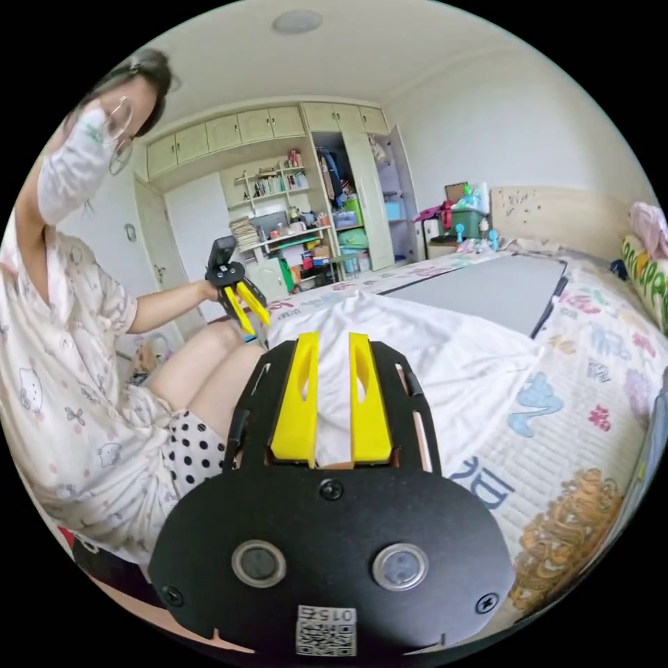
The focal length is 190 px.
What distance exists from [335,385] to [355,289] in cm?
77.8

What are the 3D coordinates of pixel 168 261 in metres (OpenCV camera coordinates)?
(-2.496, -1.168, 2.152)

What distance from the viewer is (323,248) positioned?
3052mm

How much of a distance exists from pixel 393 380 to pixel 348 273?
3462 mm

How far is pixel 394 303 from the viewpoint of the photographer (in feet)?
2.082

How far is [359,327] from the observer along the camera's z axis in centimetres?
52.9

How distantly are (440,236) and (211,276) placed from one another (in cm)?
296.5

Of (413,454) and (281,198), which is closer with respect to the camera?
(413,454)

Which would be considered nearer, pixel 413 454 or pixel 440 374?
pixel 413 454

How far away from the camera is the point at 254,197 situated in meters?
2.634

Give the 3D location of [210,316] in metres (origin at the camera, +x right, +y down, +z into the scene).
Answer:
(-2.396, -0.445, 3.317)

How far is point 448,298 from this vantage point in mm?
583

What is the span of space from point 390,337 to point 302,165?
12.600ft

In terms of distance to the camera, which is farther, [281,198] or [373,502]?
[281,198]

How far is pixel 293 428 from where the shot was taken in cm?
6.7

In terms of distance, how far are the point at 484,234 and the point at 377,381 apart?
280.9cm

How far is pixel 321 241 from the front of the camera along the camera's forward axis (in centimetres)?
314.9

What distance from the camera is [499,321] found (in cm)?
37.5

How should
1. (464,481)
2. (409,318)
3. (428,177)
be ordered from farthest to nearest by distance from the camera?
(428,177), (409,318), (464,481)

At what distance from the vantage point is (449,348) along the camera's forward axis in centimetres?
36.5

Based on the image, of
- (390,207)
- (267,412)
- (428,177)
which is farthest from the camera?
(390,207)

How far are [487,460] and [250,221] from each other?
3360 mm

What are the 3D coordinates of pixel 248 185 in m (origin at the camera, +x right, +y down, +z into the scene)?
(-1.471, -2.652, 2.542)
